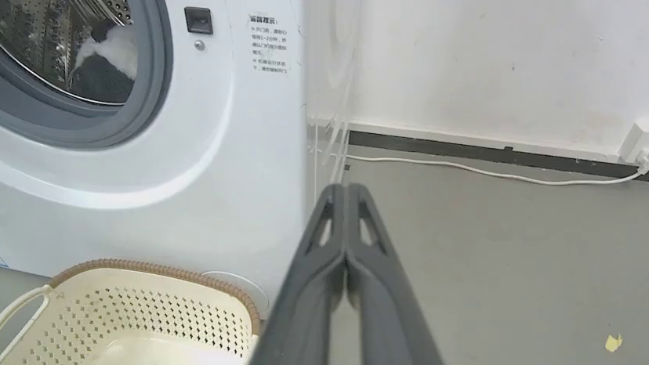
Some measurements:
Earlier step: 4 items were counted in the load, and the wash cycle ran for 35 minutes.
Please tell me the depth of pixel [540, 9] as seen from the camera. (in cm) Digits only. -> 71.9
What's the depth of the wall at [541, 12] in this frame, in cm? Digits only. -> 72.0
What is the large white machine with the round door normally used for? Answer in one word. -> Washing
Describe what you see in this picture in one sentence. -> A white front-loading washing machine with black and white items inside stands on a grey floor near a white wall, with a cream plastic basket in front of it and a white power cord running along the wall, while my closed grey gripper is at the bottom.
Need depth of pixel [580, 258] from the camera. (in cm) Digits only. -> 73.8
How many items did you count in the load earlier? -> 4 items
